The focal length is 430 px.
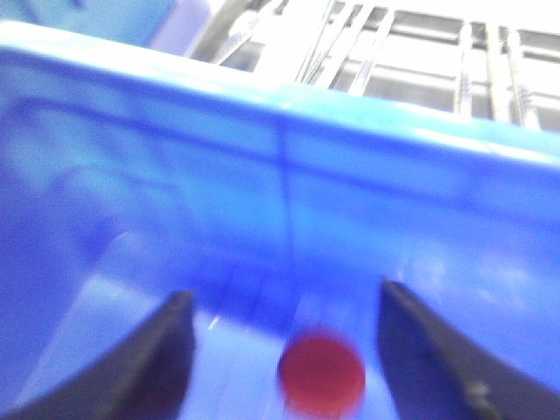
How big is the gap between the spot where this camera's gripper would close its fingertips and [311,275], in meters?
0.136

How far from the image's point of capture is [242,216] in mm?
218

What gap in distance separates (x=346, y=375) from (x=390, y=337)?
111mm

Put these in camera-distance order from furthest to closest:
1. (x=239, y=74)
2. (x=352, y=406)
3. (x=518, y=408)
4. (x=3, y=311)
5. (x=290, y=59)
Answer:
1. (x=290, y=59)
2. (x=3, y=311)
3. (x=352, y=406)
4. (x=239, y=74)
5. (x=518, y=408)

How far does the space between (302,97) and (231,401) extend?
177 mm

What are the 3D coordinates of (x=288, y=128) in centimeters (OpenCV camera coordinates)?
(0.2, -2.7, 15.6)

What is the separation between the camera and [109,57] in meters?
0.168

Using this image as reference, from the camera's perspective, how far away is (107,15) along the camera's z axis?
32.3 cm

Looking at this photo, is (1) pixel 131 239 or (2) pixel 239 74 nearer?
(2) pixel 239 74

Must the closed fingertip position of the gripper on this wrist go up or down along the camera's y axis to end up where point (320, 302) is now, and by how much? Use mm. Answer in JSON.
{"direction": "down", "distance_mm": 31}

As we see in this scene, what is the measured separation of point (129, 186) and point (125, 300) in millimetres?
87

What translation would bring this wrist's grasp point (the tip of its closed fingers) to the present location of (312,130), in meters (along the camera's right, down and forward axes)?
(0.010, -0.057, 0.035)

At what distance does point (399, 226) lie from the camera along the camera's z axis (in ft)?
0.597

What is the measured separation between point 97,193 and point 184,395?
177 mm

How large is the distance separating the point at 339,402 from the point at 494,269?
3.49 inches

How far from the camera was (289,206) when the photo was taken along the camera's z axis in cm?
19.7

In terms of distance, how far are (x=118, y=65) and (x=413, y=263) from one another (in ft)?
0.505

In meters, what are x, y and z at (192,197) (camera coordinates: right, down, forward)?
(-0.046, -0.002, 0.216)

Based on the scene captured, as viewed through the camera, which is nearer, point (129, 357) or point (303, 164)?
point (129, 357)

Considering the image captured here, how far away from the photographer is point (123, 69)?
163 mm

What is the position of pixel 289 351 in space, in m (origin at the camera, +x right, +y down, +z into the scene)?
(0.003, 0.070, 0.199)

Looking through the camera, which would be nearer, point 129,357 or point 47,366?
point 129,357

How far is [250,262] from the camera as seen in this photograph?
0.865 ft

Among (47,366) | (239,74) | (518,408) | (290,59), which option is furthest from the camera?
(290,59)

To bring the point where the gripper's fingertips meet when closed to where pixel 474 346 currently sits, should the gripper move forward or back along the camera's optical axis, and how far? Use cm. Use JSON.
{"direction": "back", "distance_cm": 3.3}

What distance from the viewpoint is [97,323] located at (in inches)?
10.53

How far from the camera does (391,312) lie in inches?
3.77
